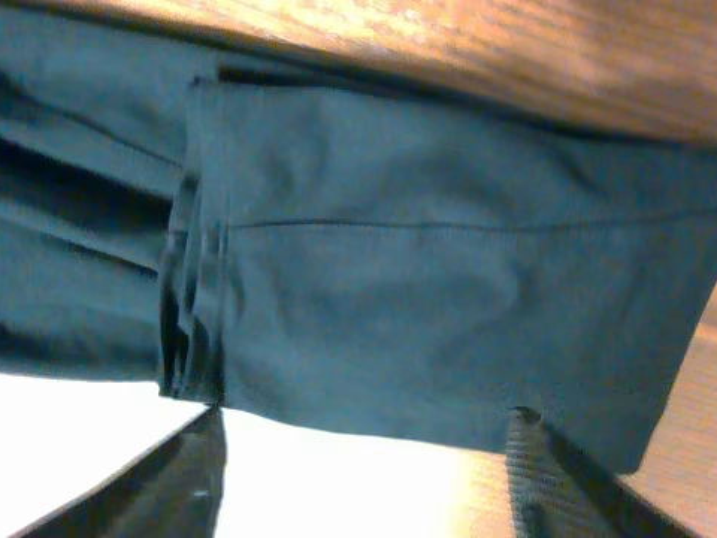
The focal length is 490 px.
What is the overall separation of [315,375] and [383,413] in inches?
1.27

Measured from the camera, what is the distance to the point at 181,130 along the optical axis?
0.192 meters

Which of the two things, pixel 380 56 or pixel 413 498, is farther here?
pixel 413 498

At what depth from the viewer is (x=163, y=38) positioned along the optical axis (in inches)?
7.29

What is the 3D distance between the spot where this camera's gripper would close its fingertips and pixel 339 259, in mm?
97

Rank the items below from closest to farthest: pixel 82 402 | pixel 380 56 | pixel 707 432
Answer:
pixel 380 56 → pixel 707 432 → pixel 82 402

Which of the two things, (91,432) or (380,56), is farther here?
(91,432)

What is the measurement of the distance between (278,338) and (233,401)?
0.033 meters

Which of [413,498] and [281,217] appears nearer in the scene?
[281,217]

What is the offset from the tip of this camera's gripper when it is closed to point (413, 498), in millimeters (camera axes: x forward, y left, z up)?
(160, -27, -87)

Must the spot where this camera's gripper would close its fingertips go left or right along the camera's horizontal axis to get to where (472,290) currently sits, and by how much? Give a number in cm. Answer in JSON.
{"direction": "right", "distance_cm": 4.0}

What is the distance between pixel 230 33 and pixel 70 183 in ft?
0.292

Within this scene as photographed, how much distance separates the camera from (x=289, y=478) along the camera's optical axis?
0.849 feet

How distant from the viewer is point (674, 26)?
172 mm

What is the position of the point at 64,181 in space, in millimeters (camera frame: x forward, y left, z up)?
(200, 120, 36)

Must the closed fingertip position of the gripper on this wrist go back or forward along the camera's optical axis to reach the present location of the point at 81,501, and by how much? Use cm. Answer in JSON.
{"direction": "back", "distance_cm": 3.7}

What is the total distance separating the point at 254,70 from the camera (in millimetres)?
184

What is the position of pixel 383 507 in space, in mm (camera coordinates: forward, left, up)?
(259, -13, -128)

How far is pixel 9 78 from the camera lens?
0.634 feet

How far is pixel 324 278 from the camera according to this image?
7.29 inches

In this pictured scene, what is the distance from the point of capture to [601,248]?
0.559ft

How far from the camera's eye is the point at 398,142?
0.171 metres

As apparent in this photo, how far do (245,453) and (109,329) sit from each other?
0.098m

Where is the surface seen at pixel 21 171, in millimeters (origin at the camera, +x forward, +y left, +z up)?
(198, 136, 40)

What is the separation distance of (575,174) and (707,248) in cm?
5.7

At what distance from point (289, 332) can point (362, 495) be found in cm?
12.1

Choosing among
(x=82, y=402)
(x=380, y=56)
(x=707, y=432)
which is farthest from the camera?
(x=82, y=402)
